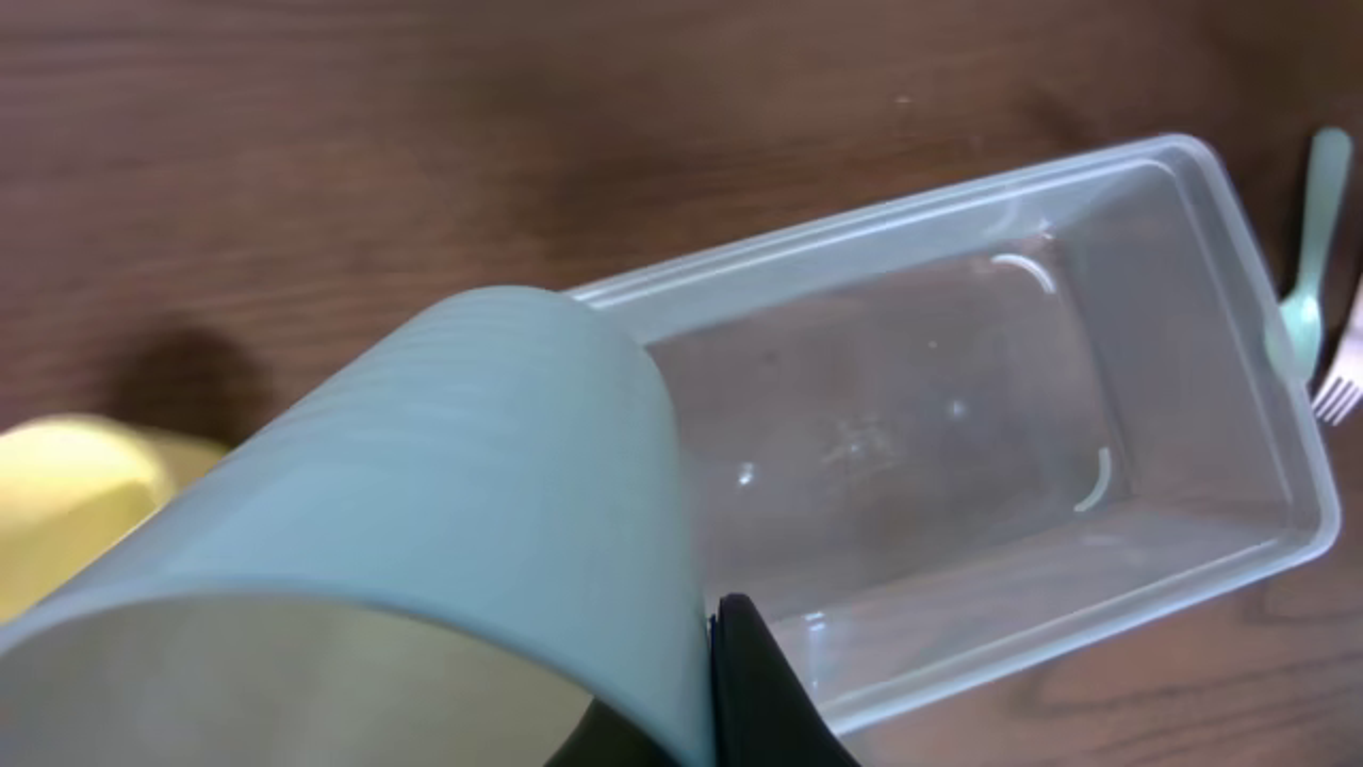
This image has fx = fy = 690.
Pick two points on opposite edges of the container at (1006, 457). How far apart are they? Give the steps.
True span ≈ 18.8 cm
Edge pixels: (890, 204), (1055, 654)
Span in pixels = √((1055 - 890)² + (654 - 204)²) = 479 px
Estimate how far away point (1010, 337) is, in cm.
37.8
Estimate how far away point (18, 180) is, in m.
0.334
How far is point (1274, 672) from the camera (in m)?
0.378
